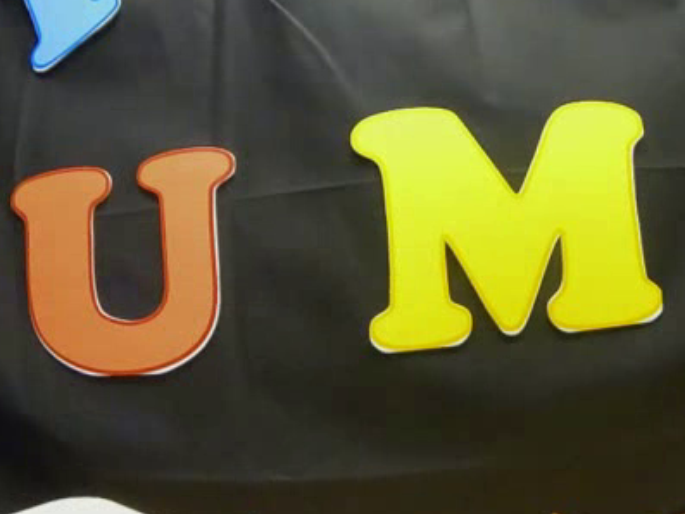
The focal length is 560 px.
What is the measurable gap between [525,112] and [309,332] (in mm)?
410

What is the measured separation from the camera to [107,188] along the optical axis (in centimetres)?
68.3

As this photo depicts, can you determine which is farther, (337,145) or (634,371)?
(337,145)

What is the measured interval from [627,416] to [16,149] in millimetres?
955

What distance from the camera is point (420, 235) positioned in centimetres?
63.7

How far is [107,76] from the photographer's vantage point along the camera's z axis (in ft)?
2.458

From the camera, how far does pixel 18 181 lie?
2.357 ft

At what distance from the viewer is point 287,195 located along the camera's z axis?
66.3 centimetres

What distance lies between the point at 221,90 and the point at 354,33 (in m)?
0.202

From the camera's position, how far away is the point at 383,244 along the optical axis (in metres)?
0.641

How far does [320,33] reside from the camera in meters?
0.723

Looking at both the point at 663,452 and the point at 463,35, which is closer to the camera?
the point at 663,452

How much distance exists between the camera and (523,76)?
0.666 meters

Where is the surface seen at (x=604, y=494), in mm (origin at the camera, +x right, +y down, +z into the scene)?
(332, 346, 591)

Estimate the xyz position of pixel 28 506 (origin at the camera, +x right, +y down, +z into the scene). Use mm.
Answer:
(-478, 396, 640)

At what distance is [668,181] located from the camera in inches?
23.56

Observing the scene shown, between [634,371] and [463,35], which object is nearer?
[634,371]

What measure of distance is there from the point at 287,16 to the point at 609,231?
1.836 ft

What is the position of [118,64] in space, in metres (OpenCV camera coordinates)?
(-0.349, -0.336, 0.754)

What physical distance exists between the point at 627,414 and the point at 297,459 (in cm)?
40.9

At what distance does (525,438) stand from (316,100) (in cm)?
54.7
